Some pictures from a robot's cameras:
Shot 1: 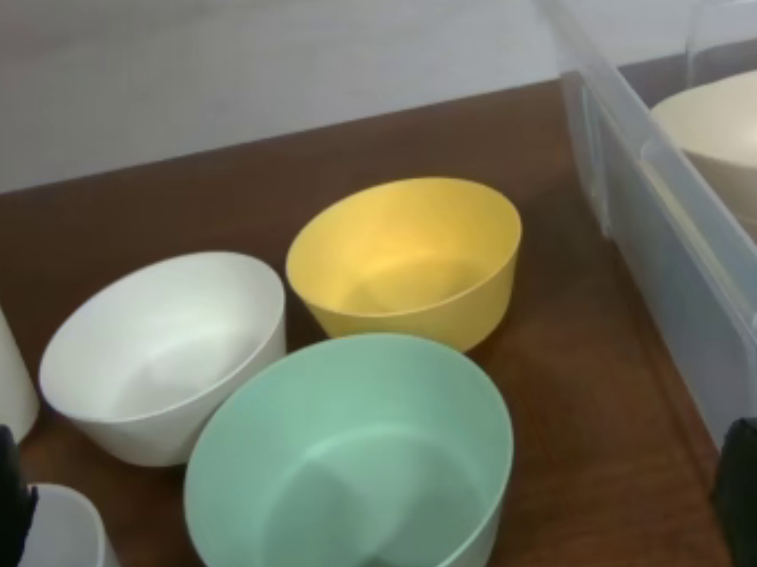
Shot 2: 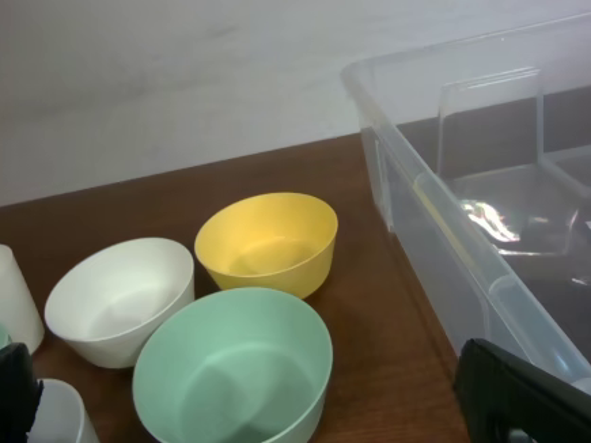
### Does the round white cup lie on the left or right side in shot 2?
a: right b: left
b

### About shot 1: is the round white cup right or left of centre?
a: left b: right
a

